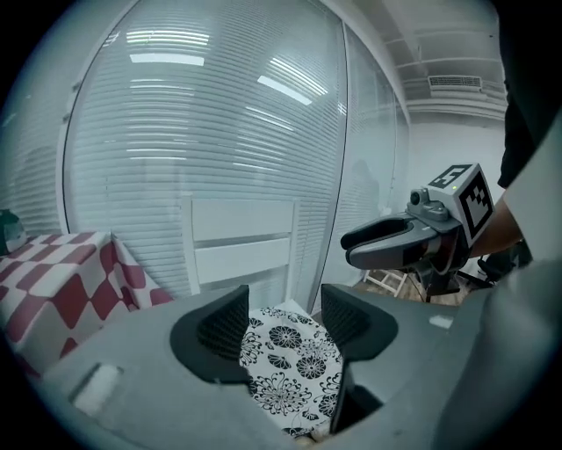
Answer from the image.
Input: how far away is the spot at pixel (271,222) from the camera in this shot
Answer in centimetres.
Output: approximately 41.5 centimetres
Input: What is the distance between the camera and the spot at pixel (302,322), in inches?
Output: approximately 16.4 inches
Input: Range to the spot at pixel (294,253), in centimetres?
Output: approximately 50.2 centimetres
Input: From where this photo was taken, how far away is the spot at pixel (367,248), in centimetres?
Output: approximately 11.8 centimetres
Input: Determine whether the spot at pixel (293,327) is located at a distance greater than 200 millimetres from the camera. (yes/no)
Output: yes
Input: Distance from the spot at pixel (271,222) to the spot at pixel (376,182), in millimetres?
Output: approximately 1000 millimetres
